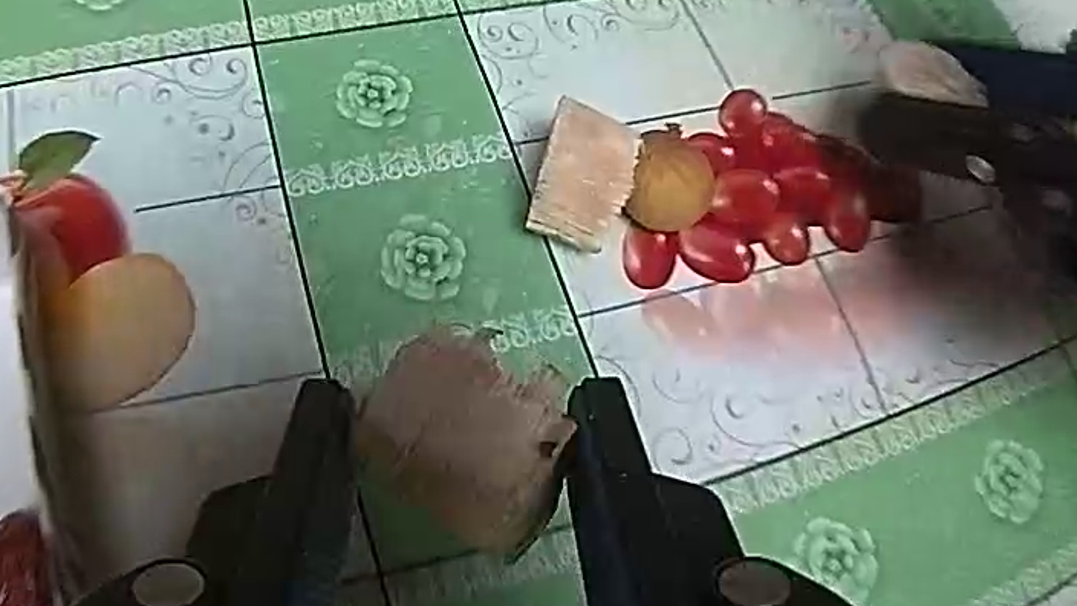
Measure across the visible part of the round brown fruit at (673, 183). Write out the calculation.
True size ≈ 2.2 cm
Opposite edges: (662, 232), (683, 140)
Size in the image = √((683 - 662)² + (232 - 140)²) = 94 px
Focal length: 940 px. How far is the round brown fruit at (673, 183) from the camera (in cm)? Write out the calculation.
Distance = focal length · true size / size in the image = 940 · 2.2 / 94 = 22.0 cm
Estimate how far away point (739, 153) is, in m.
0.246
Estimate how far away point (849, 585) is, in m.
0.183
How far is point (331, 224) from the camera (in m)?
0.222
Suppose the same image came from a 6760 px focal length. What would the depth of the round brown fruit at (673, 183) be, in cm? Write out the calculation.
Distance = focal length · true size / size in the image = 6760 · 2.2 / 94 = 158.2 cm
